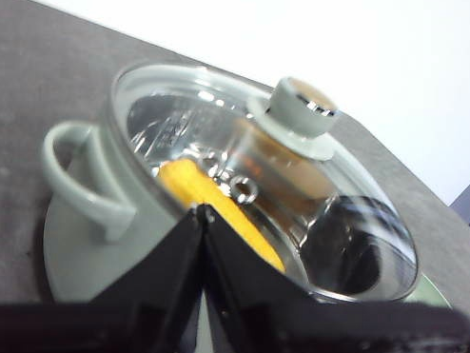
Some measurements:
If a robot used the corn's position as its estimate of where the lid is, which way would that estimate be off in the image, right or left?
=> left
Which side of centre would the lid appear on in a copy of this photo wrongly mirrored left-to-right once, right or left?
=> left
